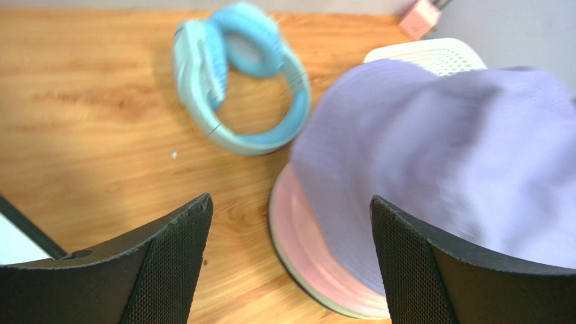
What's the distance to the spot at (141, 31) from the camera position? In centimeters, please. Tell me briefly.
I'd estimate 42.1 centimeters.
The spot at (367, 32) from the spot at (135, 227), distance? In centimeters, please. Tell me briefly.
The distance is about 58.7 centimeters.
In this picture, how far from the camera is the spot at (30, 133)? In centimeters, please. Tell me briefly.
Around 32.5 centimeters.
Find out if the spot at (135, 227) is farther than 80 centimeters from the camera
No.
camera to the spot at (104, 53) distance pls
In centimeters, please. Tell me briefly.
Approximately 38.8 centimeters.
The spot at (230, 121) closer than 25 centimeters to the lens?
No.
